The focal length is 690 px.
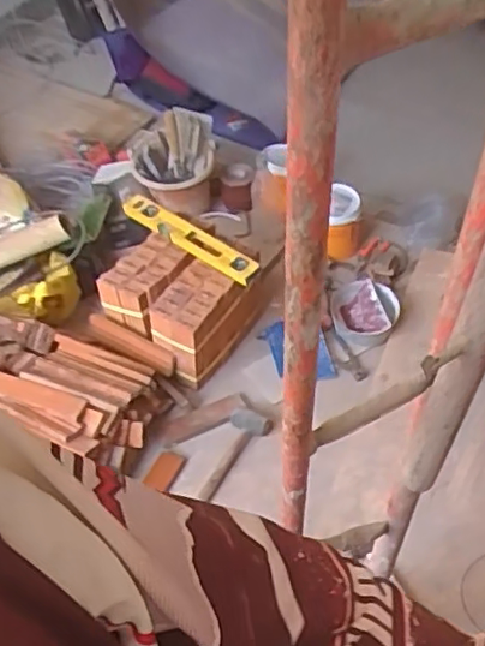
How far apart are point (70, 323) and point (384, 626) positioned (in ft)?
5.57

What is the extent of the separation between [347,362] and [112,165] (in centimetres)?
94.8

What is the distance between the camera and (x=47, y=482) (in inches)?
11.11

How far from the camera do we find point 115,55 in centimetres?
267.9

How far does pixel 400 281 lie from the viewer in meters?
2.06

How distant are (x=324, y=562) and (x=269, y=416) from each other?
137.4cm

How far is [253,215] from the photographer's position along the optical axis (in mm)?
2192

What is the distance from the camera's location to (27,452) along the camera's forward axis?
0.28 meters

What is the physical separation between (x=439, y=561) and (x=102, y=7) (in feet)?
6.97

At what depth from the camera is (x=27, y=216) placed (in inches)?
81.11

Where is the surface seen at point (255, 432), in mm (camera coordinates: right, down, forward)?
(35, 283, 1737)

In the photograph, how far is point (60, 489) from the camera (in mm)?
286

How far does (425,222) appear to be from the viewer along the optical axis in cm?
220.7

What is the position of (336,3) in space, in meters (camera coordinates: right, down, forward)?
(0.044, -0.132, 0.332)

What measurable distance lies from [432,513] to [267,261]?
3.148 feet

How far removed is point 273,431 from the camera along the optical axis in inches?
68.36

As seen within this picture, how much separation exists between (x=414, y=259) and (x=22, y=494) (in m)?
1.98

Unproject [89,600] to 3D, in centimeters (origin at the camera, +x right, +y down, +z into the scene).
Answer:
(-6.4, 11.7, 28.4)
